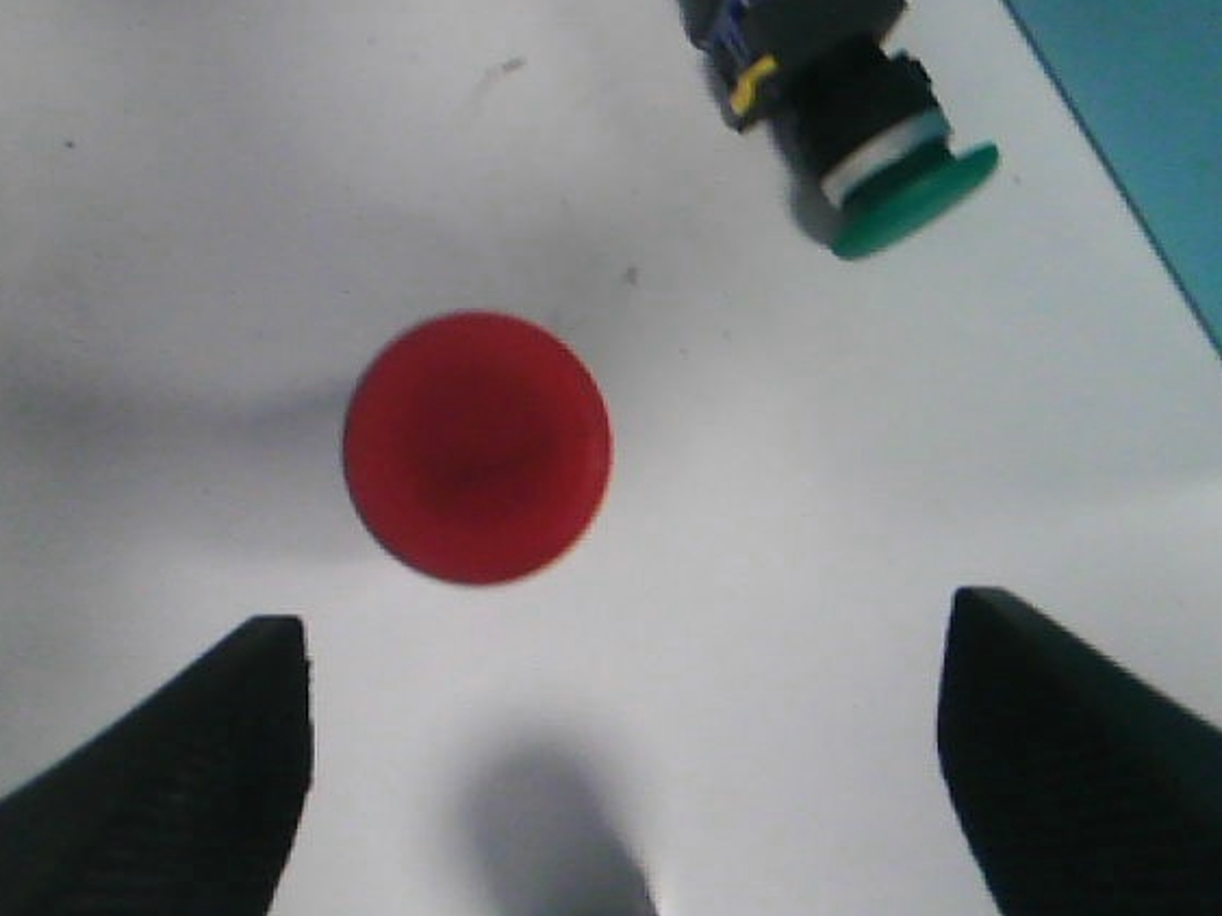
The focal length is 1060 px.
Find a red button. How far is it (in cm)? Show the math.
Pixel: (478, 426)
Opposite edges: (477, 313), (477, 582)
Span in pixels = 582 − 313 = 269 px
Physical span ≈ 4.0 cm
Depth = focal length × physical span / span in pixels = 1060 × 4.0 / 269 = 15.8 cm
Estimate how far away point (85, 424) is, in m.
0.216
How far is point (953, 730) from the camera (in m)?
0.108
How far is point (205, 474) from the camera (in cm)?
21.8
